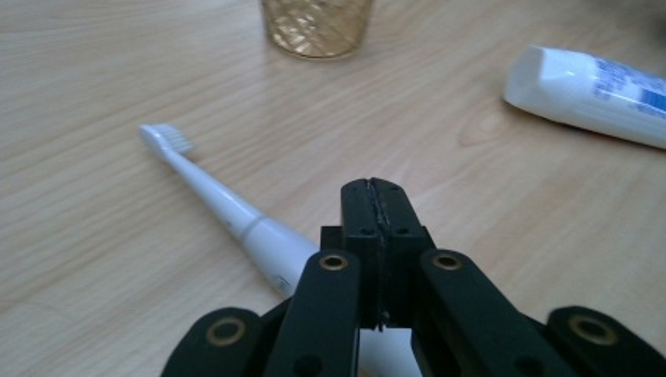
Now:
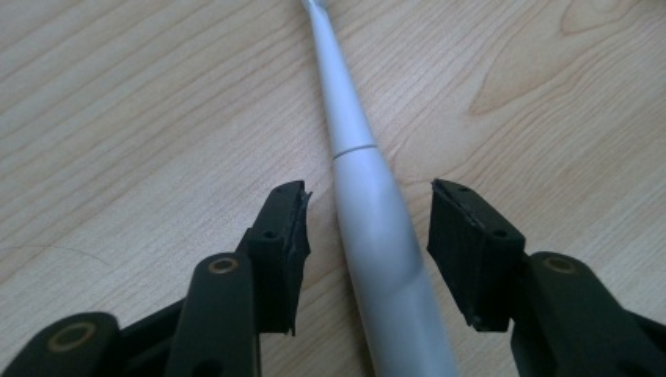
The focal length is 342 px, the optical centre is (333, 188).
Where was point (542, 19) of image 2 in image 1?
[445, 136]
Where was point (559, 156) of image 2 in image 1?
[470, 231]
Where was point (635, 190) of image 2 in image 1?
[535, 259]
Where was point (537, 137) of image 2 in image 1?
[450, 217]
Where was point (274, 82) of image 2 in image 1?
[241, 174]
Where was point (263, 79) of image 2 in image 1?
[232, 172]
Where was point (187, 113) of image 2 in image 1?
[168, 195]
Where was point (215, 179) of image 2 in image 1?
[183, 246]
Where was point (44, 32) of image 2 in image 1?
[69, 137]
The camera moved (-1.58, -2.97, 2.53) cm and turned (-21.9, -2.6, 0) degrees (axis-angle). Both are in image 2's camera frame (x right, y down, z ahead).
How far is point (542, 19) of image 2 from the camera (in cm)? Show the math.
In image 1: (445, 136)
Lens distortion: small
Without the rotation = (445, 136) rotated by (21.9, 2.6, 0) degrees = (481, -16)
Shift in x = 481 - 542 = -61 px
Pixels from centre = 481 - 333 = 148 px
Depth = (focal length * move right - pixels from centre * move ahead) / shift = (342 * (-1.58) - 148 * 2.53) / (-61) = (-540.36 - 374.44) / (-61) = -914.8 / (-61) = 15.0 cm
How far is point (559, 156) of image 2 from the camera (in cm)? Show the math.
In image 1: (470, 231)
Lens distortion: small
Without the rotation = (470, 231) rotated by (21.9, 2.6, 0) degrees = (492, 98)
Shift in x = 492 - 559 = -67 px
Pixels from centre = 492 - 333 = 159 px
Depth = (focal length * move right - pixels from centre * move ahead) / shift = (342 * (-1.58) - 159 * 2.53) / (-67) = (-540.36 - 402.27) / (-67) = -942.63 / (-67) = 14.1 cm
